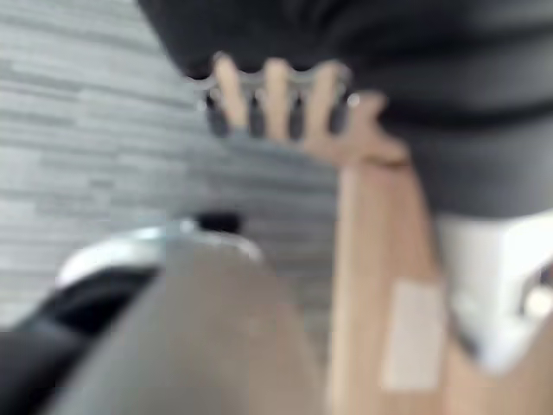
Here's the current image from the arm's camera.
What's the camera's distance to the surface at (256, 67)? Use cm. It's about 9.2cm away.
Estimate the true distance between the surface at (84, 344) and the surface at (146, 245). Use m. Approximately 0.104m.
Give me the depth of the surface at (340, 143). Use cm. Depth: 53.1cm.
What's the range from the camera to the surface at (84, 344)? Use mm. Looks like 123mm.
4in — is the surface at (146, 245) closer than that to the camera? Nope
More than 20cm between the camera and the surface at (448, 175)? Nope
